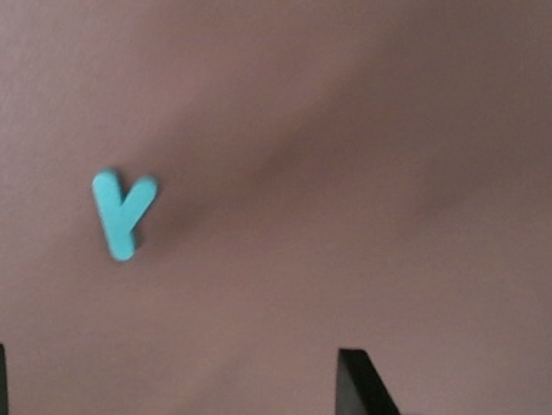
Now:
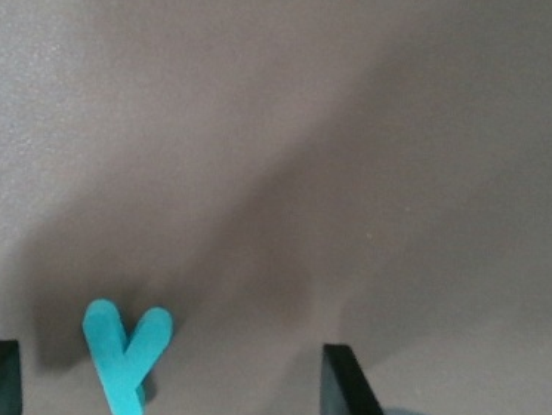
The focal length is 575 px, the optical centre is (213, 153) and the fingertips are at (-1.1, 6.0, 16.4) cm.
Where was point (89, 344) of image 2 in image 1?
[95, 200]
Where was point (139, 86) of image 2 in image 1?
[140, 11]
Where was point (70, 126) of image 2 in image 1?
[89, 39]
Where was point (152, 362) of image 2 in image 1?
[141, 213]
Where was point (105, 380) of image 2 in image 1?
[106, 226]
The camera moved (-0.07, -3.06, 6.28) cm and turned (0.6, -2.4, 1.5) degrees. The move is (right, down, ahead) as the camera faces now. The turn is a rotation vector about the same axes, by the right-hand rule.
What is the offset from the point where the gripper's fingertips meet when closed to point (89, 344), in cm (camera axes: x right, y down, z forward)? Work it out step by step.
Match in image 1: (95, 200)
Lens distortion: small
Without the rotation = (95, 200) rotated by (-0.6, 2.4, -1.5) degrees = (121, 208)
Shift in y = 208 - 344 = -136 px
Pixels from centre = 208 - 153 = 55 px
Depth = (focal length * move down - pixels from centre * move ahead) / shift = (575 * (-3.06) - 55 * 6.28) / (-136) = (-1759.5 - 345.4) / (-136) = -2104.9 / (-136) = 15.5 cm
Right of the camera = (x - centre x) * depth / focal length = (89 - 213) * 15.5 / 575 = -3.3 cm
Down from the camera = (y - centre y) * depth / focal length = (344 - 153) * 15.5 / 575 = 5.1 cm
From the fingertips = (right, down, depth) - fingertips = (-3.3, 5.1, 15.5) - (-1.1, 6.0, 16.4) = (-2.2, -0.9, -0.9) cm
Between the fingers? maybe
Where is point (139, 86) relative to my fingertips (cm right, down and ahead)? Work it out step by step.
Match in image 1: (140, 11)
Lens distortion: small
Without the rotation = (140, 11) rotated by (-0.6, 2.4, -1.5) degrees = (161, 20)
Shift in y = 20 - 86 = -66 px
Pixels from centre = 20 - 153 = -133 px
Depth = (focal length * move down - pixels from centre * move ahead) / shift = (575 * (-3.06) - (-133) * 6.28) / (-66) = (-1759.5 - (-835.24)) / (-66) = -924.26 / (-66) = 14.0 cm
Right of the camera = (x - centre x) * depth / focal length = (139 - 213) * 14.0 / 575 = -1.8 cm
Down from the camera = (y - centre y) * depth / focal length = (86 - 153) * 14.0 / 575 = -1.6 cm
From the fingertips = (right, down, depth) - fingertips = (-1.8, -1.6, 14.0) - (-1.1, 6.0, 16.4) = (-0.7, -7.6, -2.4) cm
Between the fingers? no
